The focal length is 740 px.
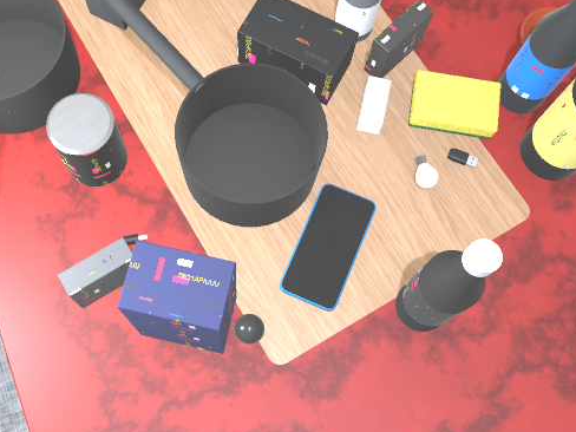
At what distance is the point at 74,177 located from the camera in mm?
870

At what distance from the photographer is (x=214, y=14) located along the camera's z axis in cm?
96.3

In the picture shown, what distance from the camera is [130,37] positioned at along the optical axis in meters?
0.945

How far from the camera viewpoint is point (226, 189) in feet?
2.906

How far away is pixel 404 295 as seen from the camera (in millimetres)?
815

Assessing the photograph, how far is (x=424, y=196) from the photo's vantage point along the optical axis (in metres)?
0.903

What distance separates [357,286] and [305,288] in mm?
62

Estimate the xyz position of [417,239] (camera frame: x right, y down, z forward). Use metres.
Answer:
(0.153, 0.027, 0.886)

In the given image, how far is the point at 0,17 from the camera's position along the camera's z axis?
92.9cm

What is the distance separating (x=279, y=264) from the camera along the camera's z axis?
0.866 meters

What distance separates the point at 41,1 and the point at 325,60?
356 millimetres

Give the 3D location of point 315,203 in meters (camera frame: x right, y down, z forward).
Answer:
(0.033, -0.015, 0.883)

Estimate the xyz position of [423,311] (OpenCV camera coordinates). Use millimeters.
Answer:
(139, 98, 770)

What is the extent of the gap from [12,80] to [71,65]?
0.096 metres

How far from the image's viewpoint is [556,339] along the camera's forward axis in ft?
2.827
